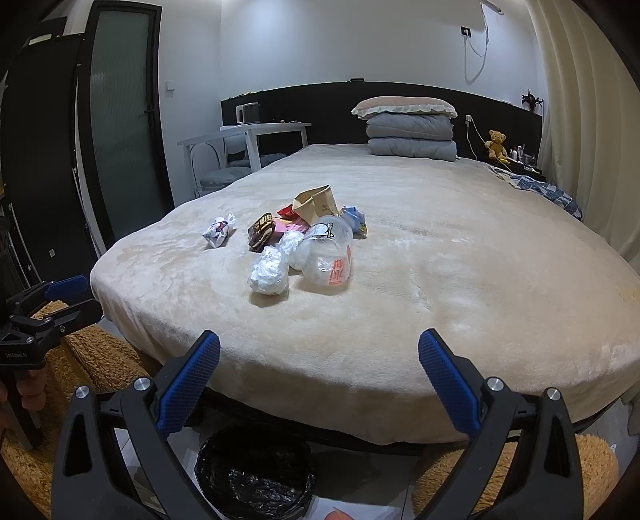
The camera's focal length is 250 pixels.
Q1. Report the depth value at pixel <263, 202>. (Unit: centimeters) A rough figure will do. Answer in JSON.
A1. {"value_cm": 56}

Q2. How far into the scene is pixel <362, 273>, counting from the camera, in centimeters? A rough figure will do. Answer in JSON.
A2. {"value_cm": 33}

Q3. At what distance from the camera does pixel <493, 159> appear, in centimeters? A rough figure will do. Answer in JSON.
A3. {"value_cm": 147}

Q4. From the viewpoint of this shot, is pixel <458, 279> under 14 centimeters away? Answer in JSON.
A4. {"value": false}

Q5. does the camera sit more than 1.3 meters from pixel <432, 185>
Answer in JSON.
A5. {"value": false}

